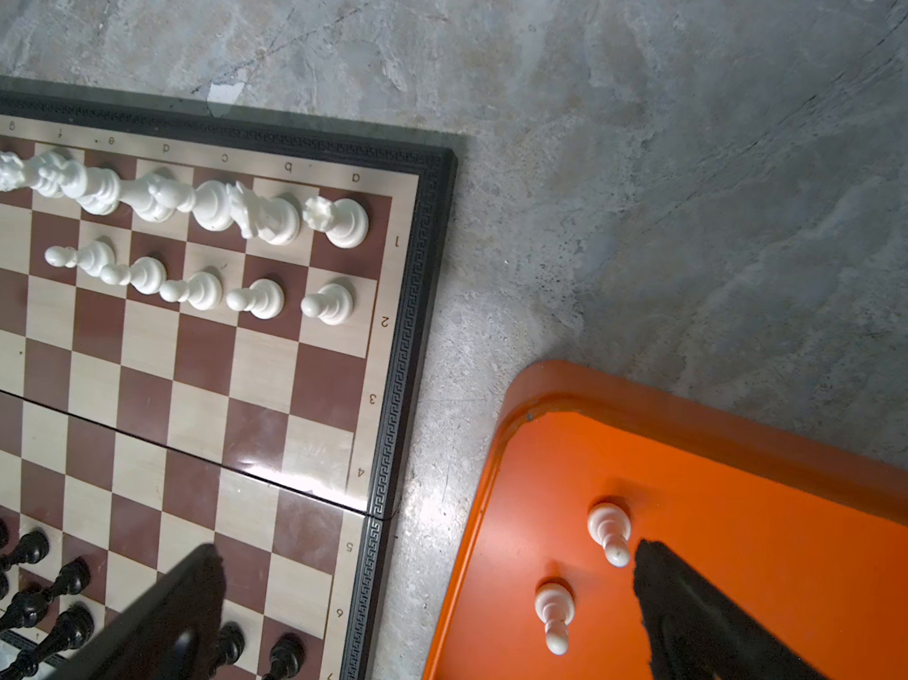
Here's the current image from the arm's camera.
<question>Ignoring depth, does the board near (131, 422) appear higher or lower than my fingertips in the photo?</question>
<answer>Higher</answer>
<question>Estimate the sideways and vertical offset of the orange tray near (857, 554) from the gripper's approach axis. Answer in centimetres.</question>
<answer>Right by 15.5 cm, then down by 4.7 cm</answer>
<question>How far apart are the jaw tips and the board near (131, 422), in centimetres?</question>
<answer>Around 18.2 cm</answer>
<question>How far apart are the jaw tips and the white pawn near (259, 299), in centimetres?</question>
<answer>Around 11.8 cm</answer>
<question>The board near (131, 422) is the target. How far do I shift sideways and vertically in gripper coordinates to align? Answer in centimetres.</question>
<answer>Left by 14.3 cm, then down by 4.4 cm</answer>
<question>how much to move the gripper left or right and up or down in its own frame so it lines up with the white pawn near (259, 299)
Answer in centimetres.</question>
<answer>Left by 6.6 cm, then up by 2.1 cm</answer>
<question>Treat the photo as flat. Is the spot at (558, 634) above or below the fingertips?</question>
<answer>Below</answer>
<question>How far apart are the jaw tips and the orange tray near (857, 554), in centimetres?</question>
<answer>Around 16.5 cm</answer>
